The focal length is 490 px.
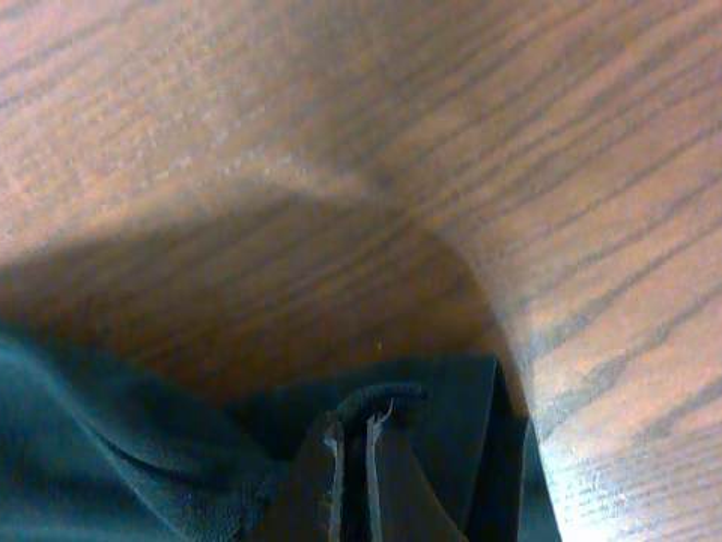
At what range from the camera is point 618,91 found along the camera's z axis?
0.473 feet

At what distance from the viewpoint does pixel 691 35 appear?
139 millimetres

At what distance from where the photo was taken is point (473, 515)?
160 mm

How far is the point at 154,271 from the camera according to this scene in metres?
0.175

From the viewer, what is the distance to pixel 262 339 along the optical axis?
17.3cm

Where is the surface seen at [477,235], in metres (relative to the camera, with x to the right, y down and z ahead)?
(0.037, -0.011, 0.156)

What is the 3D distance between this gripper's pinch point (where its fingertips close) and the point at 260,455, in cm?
8.7

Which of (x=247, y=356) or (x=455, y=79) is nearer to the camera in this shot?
(x=455, y=79)

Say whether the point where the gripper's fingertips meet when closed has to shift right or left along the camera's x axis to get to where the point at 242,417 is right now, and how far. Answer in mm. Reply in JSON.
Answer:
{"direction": "left", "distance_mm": 41}

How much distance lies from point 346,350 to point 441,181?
0.213ft

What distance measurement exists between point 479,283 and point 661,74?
81 mm

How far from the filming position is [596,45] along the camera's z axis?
0.470ft

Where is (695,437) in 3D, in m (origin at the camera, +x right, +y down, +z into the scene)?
(0.107, 0.053, 0.156)

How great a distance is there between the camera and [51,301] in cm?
18.3

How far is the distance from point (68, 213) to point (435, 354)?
0.141m

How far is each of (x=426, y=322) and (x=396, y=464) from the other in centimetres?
9.4

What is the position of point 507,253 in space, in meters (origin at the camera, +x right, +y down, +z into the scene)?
(0.047, -0.006, 0.156)

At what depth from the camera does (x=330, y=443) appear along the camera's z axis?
78mm

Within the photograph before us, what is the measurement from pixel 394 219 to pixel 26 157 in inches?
5.37

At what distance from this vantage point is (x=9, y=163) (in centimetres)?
17.7

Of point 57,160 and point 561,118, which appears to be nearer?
point 561,118

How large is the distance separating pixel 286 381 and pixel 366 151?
0.084 metres

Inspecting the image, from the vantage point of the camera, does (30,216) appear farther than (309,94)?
Yes

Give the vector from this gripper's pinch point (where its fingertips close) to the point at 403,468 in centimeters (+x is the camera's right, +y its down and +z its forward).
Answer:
(0.7, -0.6, -2.5)

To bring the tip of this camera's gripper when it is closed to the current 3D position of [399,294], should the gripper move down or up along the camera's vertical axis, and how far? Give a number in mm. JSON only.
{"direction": "up", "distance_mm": 27}
